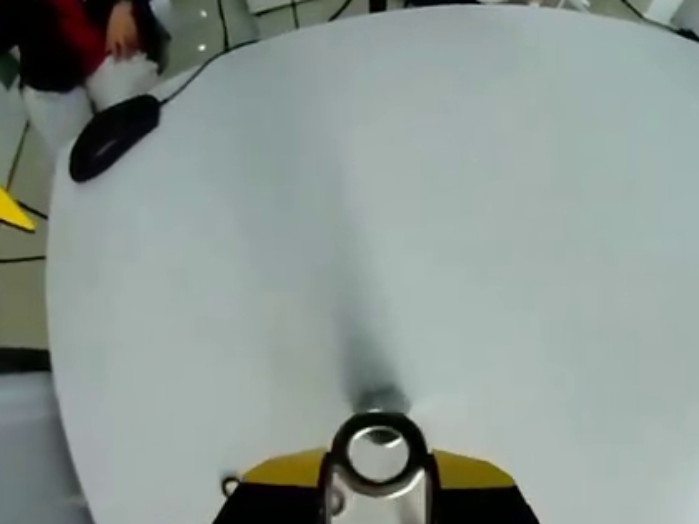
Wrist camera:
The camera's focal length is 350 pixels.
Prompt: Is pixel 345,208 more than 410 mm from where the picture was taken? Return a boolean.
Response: False

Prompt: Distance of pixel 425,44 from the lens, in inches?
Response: 11.8 in

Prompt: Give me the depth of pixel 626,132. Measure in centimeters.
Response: 26.0 cm

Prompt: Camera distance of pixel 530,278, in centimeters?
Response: 21.9 cm

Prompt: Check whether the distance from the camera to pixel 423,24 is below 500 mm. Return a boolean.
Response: True

